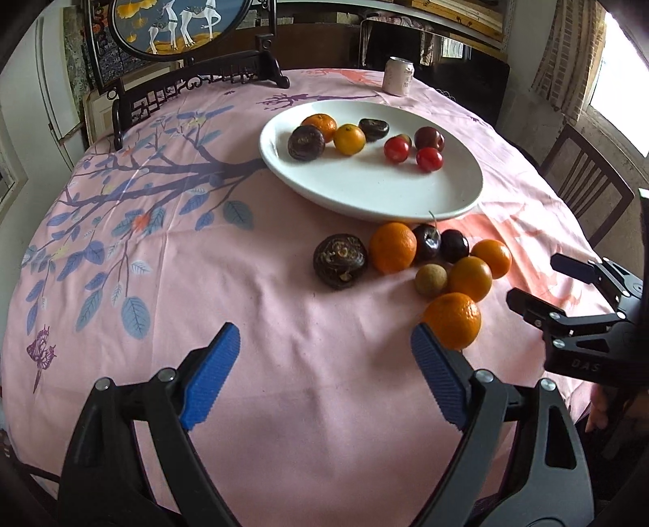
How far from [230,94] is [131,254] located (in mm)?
404

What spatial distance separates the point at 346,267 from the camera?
167 mm

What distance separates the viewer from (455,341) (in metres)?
0.131

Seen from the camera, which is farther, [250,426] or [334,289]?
[334,289]

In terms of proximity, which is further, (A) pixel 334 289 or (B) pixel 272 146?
(B) pixel 272 146

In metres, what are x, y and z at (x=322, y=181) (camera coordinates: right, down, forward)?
(-0.002, -0.075, 0.238)

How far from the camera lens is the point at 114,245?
0.614 ft

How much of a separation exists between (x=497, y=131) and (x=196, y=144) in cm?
169.3

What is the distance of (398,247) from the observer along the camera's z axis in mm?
167

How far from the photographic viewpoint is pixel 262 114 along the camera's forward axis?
33.3 centimetres

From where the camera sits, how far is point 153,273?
17.3 cm

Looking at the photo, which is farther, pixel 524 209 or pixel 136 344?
pixel 524 209

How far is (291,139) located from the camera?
24.2cm

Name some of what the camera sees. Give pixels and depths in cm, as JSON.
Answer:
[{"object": "dark stand", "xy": [194, 77], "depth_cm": 36.9}, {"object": "drink can", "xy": [398, 76], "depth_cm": 42.0}, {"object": "white plate", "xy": [377, 194], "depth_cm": 23.2}, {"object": "wrinkled passion fruit", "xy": [339, 260], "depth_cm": 16.8}, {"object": "small longan", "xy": [430, 279], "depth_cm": 16.6}, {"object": "pink patterned cloth", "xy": [162, 251], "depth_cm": 18.6}]

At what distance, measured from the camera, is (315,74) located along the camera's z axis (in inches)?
20.90

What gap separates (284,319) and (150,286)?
116 mm

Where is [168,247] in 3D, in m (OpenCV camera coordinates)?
(-0.137, -0.009, 0.189)

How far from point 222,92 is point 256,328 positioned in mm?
515
